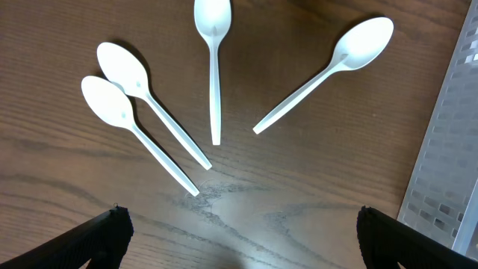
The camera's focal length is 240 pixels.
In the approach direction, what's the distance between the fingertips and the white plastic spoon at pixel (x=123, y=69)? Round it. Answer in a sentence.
The axial distance from the jaws to the white plastic spoon at pixel (x=123, y=69) is 18cm.
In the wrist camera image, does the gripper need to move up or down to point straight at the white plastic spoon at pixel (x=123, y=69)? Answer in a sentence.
Judging by the wrist camera, the tool tip reaches alignment with the white plastic spoon at pixel (x=123, y=69) by moving up.
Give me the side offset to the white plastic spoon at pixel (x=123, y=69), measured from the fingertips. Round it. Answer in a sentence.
The left/right gap between the gripper fingers and the white plastic spoon at pixel (x=123, y=69) measures 12cm left.
